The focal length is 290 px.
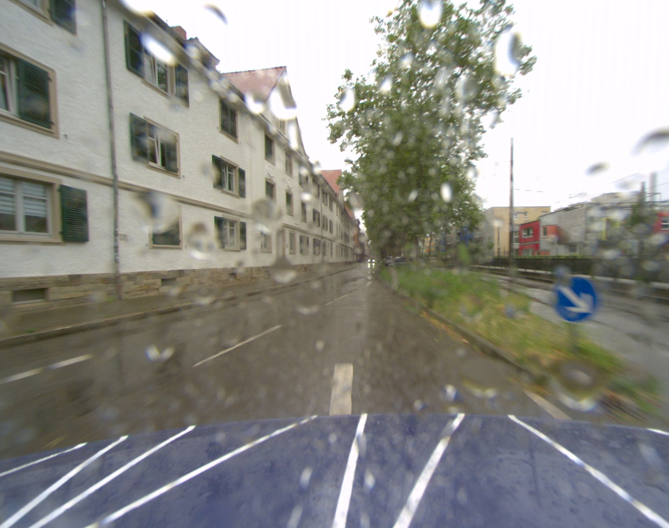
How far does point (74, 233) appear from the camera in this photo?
904cm

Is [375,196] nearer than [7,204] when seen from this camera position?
No

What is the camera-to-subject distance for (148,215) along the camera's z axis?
11341mm

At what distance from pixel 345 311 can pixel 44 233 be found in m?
8.58

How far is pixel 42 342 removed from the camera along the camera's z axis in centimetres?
623

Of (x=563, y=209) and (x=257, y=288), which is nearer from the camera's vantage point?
(x=257, y=288)

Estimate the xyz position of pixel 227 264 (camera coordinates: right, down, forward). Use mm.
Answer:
(-5346, 79, 15462)

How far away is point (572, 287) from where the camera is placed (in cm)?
315

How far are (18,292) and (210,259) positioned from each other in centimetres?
669

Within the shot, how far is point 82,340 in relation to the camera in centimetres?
642

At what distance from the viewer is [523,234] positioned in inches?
1842

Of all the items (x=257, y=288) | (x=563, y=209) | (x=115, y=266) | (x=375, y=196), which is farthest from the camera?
(x=563, y=209)

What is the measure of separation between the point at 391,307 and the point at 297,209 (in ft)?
59.7

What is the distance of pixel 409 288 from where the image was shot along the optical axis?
9.75m

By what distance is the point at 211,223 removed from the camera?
1431cm

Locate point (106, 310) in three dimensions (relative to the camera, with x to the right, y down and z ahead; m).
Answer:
(-6.40, 1.33, 8.93)

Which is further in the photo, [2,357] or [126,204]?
[126,204]

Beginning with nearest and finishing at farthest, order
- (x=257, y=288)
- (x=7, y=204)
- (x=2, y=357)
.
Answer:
(x=2, y=357) < (x=7, y=204) < (x=257, y=288)

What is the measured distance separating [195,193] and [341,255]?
3351 centimetres

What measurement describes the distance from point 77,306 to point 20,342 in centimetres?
358

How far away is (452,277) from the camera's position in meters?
8.95

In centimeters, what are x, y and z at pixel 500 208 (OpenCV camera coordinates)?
(3724, -1230, 6058)

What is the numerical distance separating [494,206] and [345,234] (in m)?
35.0
